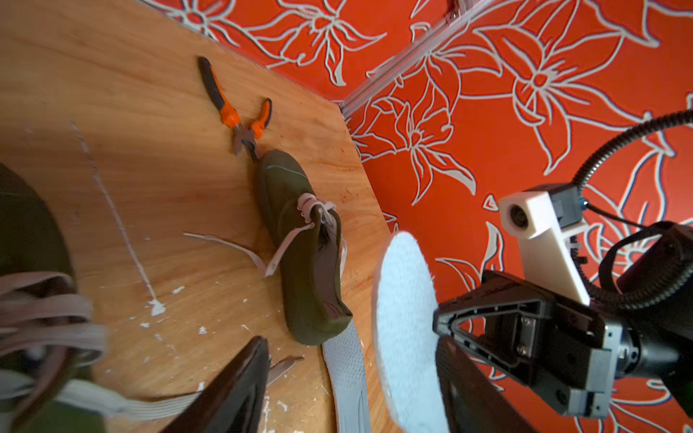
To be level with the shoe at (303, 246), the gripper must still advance 0.174 m.
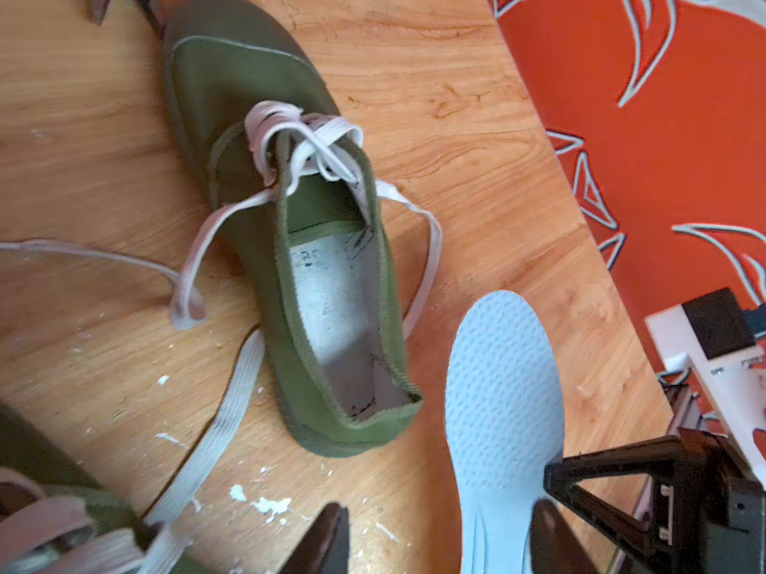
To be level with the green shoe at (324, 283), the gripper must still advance 0.172 m.
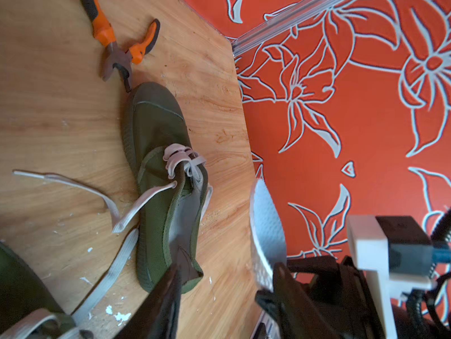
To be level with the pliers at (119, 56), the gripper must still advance 0.215 m.
